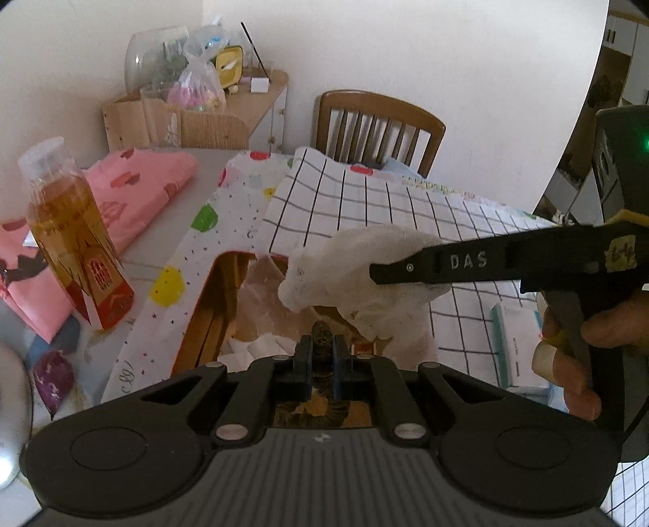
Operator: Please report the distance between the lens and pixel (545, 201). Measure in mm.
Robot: Looks like 2381 mm.
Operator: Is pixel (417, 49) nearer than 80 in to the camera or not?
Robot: Yep.
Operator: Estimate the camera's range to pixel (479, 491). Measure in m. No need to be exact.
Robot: Approximately 0.04 m.
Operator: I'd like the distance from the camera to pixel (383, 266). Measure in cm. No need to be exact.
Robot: Looks like 17 cm.
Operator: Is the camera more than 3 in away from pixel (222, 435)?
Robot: Nope.
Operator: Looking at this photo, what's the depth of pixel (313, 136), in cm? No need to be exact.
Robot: I'd estimate 112 cm.
